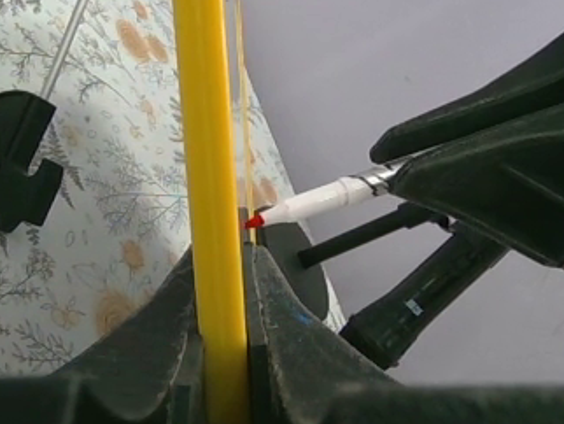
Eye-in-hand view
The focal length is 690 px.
1. In this image, is the point at (63, 226) over 60 cm away from the camera?
[A] No [B] Yes
[A] No
2. What's the z-distance of the point at (169, 209) from the camera?
[A] 83 cm [B] 28 cm [C] 48 cm
[C] 48 cm
3. For the point at (302, 67) and the point at (282, 237), which is farther from the camera?
[A] the point at (282, 237) [B] the point at (302, 67)
[B] the point at (302, 67)
4. What's the distance between the point at (302, 67) and the point at (438, 298)?
[A] 65 cm [B] 108 cm [C] 39 cm
[C] 39 cm
5. Can you tell how far the point at (438, 298) is from the camera?
[A] 80 cm [B] 52 cm
[B] 52 cm
6. How much distance separates the camera from the point at (268, 389)?
[A] 5 cm [B] 20 cm [C] 13 cm [D] 8 cm
[D] 8 cm
7. does the camera sit more than 5 cm from the point at (169, 377)
[A] No [B] Yes
[B] Yes
8. The point at (169, 377) is how far from the point at (268, 389)? A rough figure will do.
1 cm
